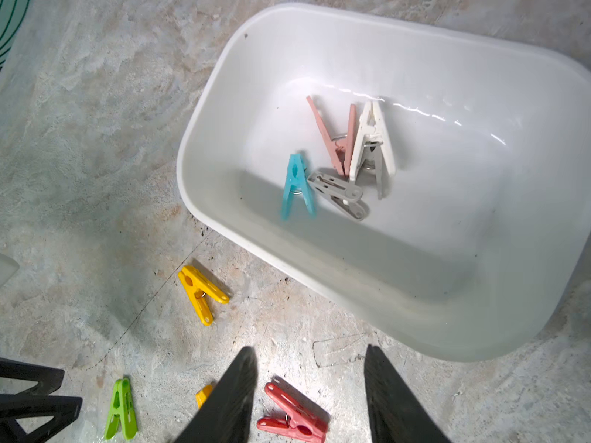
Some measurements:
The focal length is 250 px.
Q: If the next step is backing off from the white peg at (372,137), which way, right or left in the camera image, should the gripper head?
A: left
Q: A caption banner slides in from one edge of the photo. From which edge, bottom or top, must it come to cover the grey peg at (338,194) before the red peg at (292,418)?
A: top
